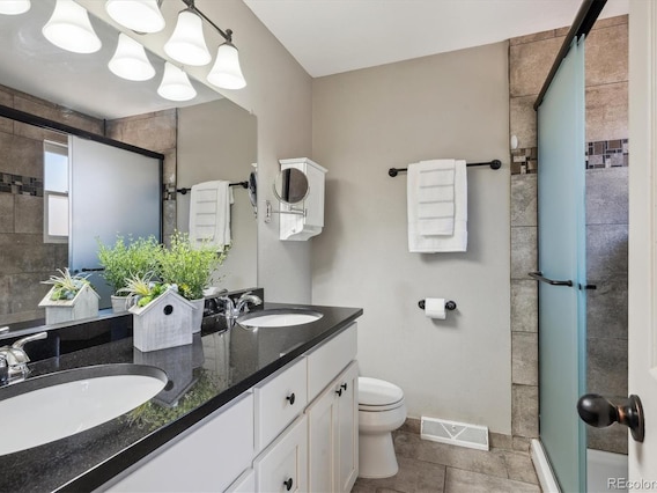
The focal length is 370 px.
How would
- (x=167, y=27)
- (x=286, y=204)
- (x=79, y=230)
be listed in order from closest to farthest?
(x=79, y=230) → (x=167, y=27) → (x=286, y=204)

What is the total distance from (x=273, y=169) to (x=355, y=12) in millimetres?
942

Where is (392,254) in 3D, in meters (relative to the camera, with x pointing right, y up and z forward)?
(0.43, -0.05, 2.52)

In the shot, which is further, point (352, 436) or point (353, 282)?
point (353, 282)

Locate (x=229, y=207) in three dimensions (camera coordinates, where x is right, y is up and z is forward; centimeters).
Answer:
(-49, 19, 183)

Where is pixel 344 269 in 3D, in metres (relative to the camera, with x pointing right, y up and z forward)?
(0.11, -0.16, 2.64)

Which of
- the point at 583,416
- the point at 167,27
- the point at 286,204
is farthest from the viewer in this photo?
the point at 286,204

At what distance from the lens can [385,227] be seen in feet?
8.35

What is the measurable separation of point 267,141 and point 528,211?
5.16ft

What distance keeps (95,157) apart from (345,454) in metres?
1.55

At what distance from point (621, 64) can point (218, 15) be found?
2088 millimetres

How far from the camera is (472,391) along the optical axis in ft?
7.69

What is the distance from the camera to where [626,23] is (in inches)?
81.0

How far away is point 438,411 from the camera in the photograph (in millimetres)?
2401

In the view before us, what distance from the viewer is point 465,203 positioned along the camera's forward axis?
2240mm

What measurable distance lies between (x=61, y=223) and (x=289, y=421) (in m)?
0.92

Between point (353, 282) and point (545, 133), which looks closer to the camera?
point (545, 133)

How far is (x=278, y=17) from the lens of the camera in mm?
2039

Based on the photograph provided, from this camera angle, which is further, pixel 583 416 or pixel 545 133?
pixel 545 133

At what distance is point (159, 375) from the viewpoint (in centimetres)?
92

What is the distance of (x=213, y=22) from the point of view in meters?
1.71

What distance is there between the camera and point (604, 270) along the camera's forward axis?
6.62 ft

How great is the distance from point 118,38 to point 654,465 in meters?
1.73
